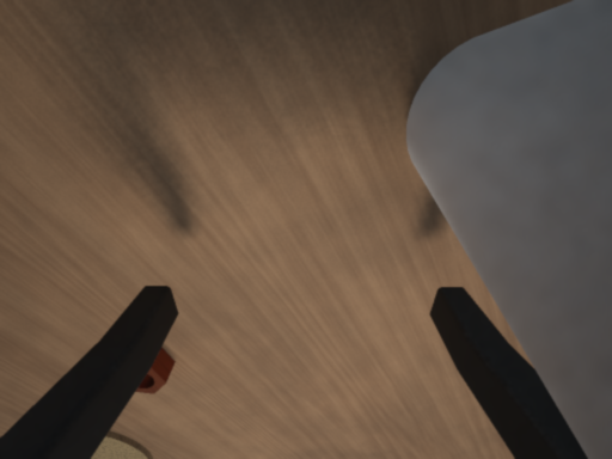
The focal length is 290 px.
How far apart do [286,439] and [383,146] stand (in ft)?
0.762

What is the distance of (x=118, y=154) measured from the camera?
0.359ft

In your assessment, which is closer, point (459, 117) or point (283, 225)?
point (459, 117)

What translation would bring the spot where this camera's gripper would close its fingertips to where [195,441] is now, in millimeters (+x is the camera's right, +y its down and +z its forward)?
(-87, 142, 121)

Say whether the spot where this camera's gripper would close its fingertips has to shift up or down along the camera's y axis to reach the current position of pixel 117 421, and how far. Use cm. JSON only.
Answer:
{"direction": "down", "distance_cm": 11.5}

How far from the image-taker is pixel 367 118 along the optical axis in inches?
4.03

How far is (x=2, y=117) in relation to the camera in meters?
0.103

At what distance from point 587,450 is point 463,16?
107mm

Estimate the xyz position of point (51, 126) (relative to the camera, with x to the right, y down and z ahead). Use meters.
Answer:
(-0.093, -0.038, 0.104)

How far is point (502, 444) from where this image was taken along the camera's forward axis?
227mm

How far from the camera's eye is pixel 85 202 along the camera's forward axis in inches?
4.71

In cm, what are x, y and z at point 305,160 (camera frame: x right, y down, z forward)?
(0.0, -2.7, 11.0)

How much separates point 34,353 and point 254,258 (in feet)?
0.508

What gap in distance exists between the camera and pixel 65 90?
9.8 centimetres

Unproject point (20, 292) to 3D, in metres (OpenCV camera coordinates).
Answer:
(-0.145, 0.032, 0.146)

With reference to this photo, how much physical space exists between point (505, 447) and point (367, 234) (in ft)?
0.791

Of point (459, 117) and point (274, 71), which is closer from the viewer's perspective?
point (459, 117)

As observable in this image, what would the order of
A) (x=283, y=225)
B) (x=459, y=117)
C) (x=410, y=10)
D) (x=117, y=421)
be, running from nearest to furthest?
(x=459, y=117), (x=410, y=10), (x=283, y=225), (x=117, y=421)

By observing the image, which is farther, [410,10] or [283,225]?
[283,225]

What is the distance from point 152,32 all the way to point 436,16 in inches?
3.47

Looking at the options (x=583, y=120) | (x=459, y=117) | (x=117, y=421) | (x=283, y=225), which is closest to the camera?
(x=583, y=120)

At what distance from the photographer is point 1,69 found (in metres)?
0.095

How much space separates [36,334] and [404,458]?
11.11 inches

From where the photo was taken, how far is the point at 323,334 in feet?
0.529

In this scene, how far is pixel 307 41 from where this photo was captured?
0.297 feet

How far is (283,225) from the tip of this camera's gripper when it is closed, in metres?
0.036

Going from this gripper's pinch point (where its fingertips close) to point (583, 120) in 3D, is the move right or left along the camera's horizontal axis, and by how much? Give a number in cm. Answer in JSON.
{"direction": "right", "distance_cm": 3.2}
